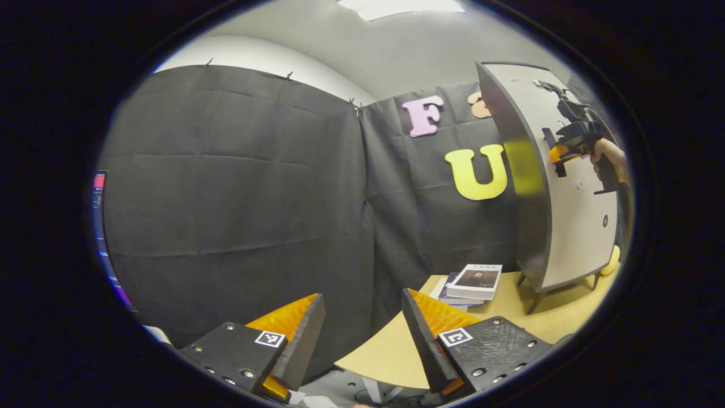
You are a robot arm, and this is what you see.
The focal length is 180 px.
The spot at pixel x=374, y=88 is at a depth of 242.9 cm.
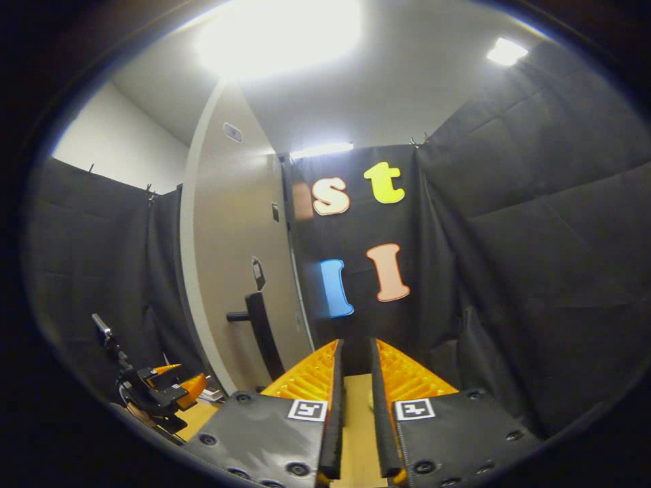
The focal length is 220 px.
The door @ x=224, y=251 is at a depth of 18.6 cm.
